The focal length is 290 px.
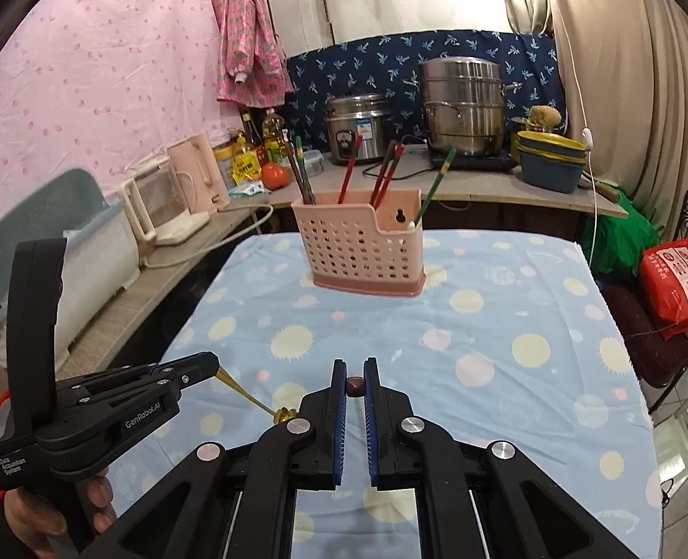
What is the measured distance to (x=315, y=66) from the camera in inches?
40.82

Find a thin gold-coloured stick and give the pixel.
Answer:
[246, 392]

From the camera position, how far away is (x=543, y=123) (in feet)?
2.349

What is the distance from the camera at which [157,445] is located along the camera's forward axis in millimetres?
279

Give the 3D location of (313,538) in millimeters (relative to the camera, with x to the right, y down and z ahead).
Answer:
(-31, 229, 182)

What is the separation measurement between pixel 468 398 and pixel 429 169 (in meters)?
0.757

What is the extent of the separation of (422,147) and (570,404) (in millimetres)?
1182

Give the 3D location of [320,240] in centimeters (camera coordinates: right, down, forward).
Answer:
(-3.5, -5.9, 44.1)

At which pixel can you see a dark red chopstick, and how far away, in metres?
(354, 387), 0.116 metres

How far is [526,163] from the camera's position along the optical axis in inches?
26.20

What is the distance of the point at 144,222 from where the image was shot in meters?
0.621

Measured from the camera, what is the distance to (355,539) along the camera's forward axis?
0.577 feet

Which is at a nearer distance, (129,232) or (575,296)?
(575,296)

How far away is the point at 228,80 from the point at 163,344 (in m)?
1.037

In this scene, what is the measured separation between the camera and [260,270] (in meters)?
0.581

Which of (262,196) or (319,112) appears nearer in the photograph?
(262,196)

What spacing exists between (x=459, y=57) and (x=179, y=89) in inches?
39.53

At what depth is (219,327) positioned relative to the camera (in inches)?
17.94

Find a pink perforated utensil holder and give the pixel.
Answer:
[361,250]

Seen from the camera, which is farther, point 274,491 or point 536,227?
point 536,227
